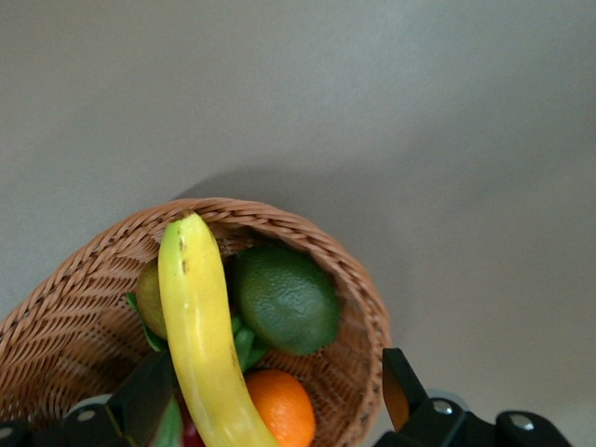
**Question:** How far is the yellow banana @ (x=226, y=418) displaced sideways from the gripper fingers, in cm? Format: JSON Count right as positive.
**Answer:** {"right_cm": -3.2}

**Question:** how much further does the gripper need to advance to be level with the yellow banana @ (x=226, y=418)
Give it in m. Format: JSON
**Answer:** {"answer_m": 0.040}

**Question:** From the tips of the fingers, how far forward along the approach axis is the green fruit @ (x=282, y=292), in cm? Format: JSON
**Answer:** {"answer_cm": 6.9}

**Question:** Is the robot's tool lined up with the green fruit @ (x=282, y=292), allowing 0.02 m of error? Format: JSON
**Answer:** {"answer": true}

